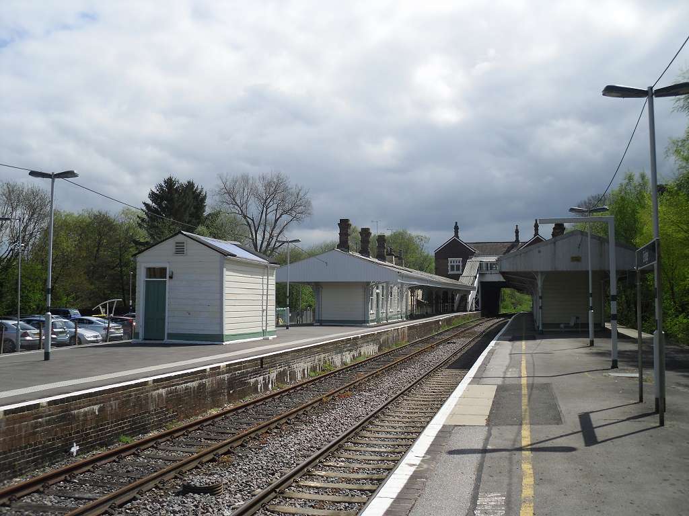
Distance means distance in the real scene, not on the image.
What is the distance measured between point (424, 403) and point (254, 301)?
30.1ft

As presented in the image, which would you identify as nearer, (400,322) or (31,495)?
(31,495)

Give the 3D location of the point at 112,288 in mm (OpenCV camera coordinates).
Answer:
(-21337, 2810, 53281)

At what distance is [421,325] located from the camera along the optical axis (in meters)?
32.8

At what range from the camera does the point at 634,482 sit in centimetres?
596

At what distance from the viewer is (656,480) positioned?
599cm

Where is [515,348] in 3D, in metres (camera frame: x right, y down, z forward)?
(6.35, 3.37, 21.62)

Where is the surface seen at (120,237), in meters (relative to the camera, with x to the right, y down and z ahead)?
(-21.01, -1.92, 54.34)

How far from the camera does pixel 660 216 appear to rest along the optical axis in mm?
23625

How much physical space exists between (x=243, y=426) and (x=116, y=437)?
80.4 inches

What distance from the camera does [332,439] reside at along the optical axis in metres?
8.67

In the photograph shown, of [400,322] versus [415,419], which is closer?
[415,419]

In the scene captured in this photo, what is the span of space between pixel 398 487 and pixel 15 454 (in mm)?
4658

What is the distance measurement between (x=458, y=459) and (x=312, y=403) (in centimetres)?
496

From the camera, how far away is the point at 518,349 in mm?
21250

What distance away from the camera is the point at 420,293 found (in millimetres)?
55094

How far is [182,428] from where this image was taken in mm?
9242

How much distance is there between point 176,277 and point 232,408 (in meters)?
7.67

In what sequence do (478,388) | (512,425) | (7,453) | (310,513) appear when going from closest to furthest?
(310,513) → (7,453) → (512,425) → (478,388)

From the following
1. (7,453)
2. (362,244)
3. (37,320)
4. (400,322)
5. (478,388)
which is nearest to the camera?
(7,453)

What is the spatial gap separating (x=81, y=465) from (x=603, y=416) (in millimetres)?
7535

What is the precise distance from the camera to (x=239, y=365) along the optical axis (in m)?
12.5
